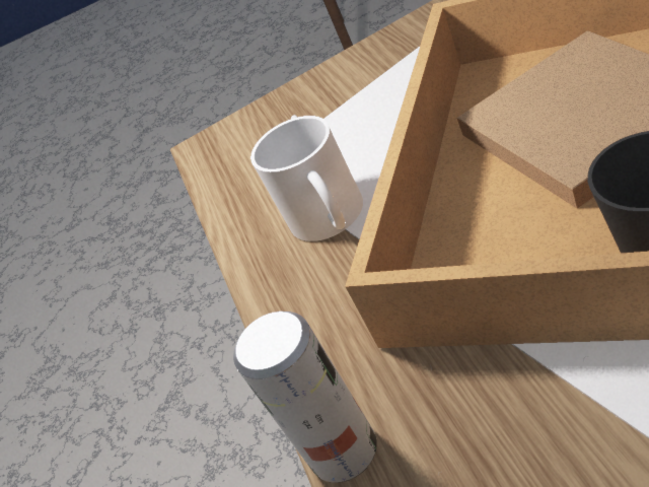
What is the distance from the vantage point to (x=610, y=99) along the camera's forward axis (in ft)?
2.330

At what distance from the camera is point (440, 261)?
68.3 centimetres

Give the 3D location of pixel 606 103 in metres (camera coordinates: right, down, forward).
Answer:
(0.249, -0.123, 0.708)

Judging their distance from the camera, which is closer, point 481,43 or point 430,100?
point 430,100

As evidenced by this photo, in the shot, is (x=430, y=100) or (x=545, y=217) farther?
(x=430, y=100)

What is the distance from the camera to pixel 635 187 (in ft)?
1.978

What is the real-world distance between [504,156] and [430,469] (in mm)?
311

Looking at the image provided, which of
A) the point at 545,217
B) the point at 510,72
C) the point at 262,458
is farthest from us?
the point at 262,458

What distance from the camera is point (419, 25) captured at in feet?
3.270

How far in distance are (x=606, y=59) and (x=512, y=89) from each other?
0.090 m

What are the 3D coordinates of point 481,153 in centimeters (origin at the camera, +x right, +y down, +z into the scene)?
(14.9, -8.5, 76.4)

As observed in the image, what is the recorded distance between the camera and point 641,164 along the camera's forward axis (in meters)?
0.593

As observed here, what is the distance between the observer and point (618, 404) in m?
0.529

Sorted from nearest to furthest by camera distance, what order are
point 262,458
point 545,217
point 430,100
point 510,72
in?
point 545,217
point 430,100
point 510,72
point 262,458

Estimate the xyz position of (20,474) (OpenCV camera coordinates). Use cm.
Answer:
(-63.1, 47.9, 167.0)

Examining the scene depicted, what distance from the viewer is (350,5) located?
2644 mm

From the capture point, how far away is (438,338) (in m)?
0.615

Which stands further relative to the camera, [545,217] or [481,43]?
[481,43]

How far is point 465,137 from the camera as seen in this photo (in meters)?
0.791

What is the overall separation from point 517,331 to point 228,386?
43.74 inches

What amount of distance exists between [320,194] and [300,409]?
0.242m

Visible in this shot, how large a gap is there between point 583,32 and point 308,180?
0.338 meters

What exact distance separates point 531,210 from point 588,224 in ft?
0.174
